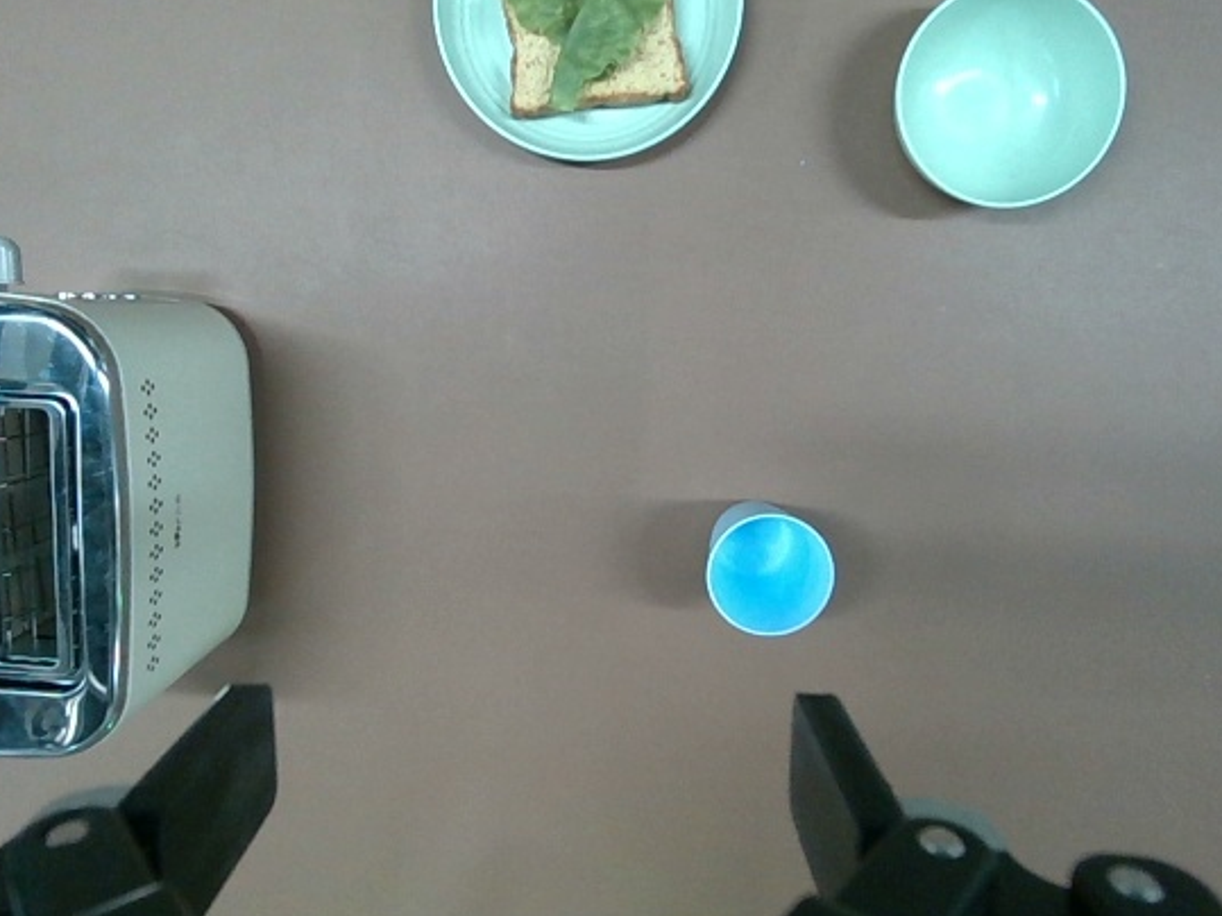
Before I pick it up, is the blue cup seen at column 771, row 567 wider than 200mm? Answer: no
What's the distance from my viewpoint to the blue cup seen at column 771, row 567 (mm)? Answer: 595
